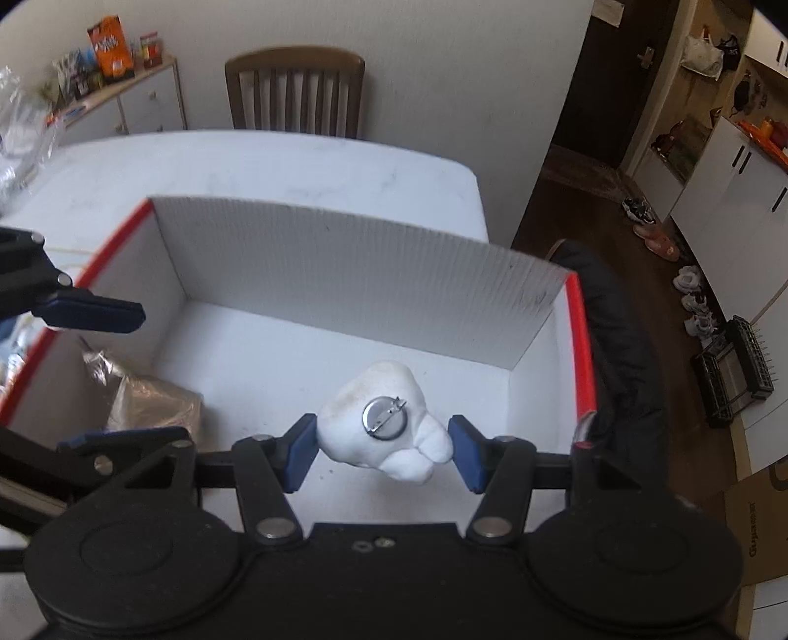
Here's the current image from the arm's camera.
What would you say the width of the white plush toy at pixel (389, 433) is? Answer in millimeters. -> 40 millimeters
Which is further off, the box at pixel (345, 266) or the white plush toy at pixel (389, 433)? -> The box
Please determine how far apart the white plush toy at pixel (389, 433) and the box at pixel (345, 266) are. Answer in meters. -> 0.123 meters
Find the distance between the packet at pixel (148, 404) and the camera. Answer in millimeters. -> 185 millimeters
